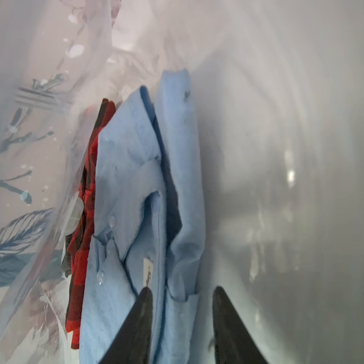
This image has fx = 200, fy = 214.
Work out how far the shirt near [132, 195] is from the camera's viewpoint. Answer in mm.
149 mm

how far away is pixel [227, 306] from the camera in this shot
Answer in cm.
8.1 cm

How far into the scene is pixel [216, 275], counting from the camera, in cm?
11.9 cm

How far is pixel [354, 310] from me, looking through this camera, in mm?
69 mm

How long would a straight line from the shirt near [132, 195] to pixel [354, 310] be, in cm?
12.7 cm

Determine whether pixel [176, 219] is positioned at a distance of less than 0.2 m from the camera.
yes

